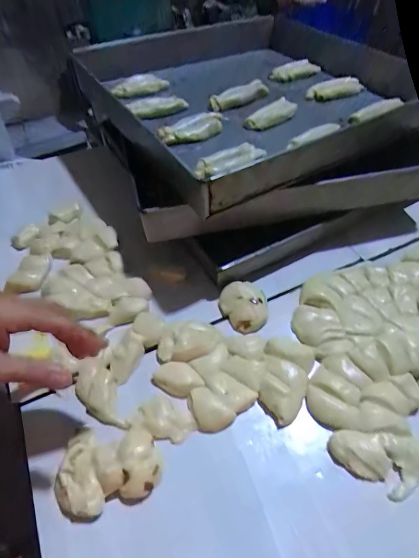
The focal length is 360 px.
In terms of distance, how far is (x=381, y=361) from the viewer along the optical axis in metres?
0.392

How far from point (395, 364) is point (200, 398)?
8.56 inches

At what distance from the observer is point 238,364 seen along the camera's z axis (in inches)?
15.94

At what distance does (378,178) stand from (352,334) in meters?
0.227

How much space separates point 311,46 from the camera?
91.6 centimetres

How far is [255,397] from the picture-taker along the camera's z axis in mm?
381

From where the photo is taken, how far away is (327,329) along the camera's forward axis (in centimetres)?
42.8

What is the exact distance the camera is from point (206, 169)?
466 mm

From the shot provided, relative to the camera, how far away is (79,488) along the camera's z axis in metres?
0.325

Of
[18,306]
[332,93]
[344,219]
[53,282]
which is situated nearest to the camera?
[18,306]

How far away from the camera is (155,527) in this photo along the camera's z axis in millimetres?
365

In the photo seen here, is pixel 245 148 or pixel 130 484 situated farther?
pixel 245 148

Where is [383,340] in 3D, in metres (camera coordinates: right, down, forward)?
(0.200, 0.071, 0.410)

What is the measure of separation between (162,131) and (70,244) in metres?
0.218

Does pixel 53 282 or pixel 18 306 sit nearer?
pixel 18 306

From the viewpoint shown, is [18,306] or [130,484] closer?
[18,306]

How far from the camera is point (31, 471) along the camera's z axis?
348mm

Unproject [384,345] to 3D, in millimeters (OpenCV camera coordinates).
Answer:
(199, 76, 405)

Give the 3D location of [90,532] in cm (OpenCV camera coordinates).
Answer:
(-11.7, 24.9, 34.9)

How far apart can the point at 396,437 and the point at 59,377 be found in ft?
1.056

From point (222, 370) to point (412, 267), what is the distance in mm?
309

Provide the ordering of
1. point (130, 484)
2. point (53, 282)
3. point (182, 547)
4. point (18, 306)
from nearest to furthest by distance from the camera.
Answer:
point (18, 306) < point (130, 484) < point (182, 547) < point (53, 282)
